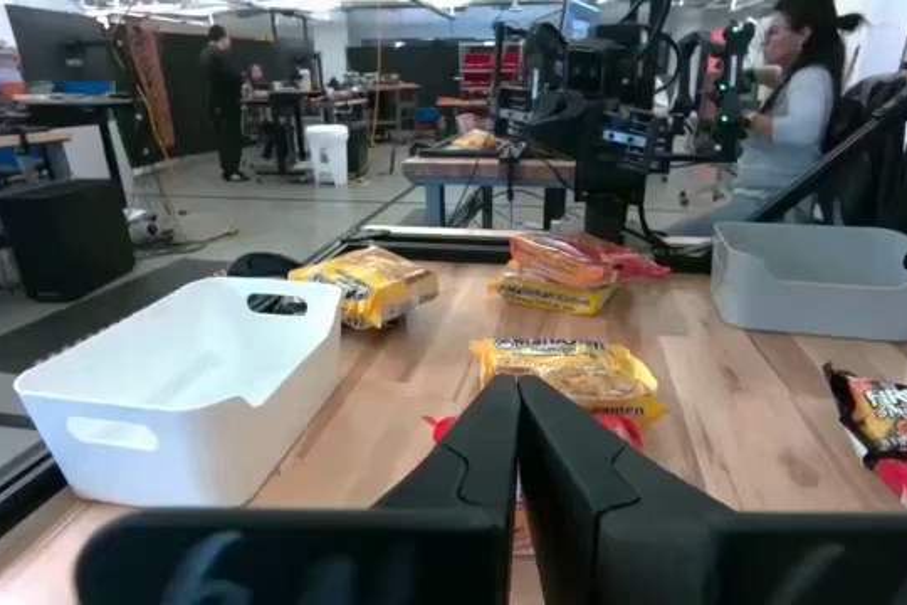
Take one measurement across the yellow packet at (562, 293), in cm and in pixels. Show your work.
Actual span ≈ 11.7 cm
Opposite edges: (501, 278), (604, 304)
Span in the image = √((604 − 501)² + (304 − 278)²) = 106 px
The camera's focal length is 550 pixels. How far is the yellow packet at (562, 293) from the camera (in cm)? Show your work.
Distance from the camera = focal length × actual span / span in the image = 550 × 11.7 / 106 = 60.7 cm
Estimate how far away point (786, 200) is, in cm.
67.5
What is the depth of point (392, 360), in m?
0.51
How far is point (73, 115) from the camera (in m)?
3.57
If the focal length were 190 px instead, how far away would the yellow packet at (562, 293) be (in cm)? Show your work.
Distance from the camera = focal length × actual span / span in the image = 190 × 11.7 / 106 = 21.0 cm
